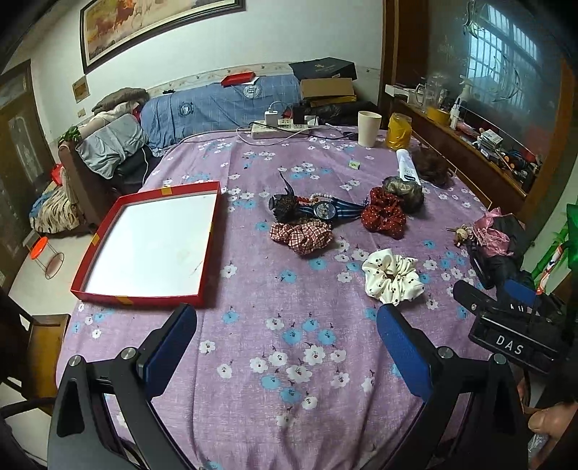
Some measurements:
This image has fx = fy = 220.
By my estimate, the red tray at pixel 108,289 is 11 inches from the camera.
The actual distance between the spot at pixel 230,321 and the red tray at pixel 108,289 is close to 9 inches.
Looking through the camera, the spot at pixel 230,321 is about 10 inches away.
In this photo, of the spot at pixel 240,276 and the spot at pixel 144,201, the more distant one is the spot at pixel 144,201.
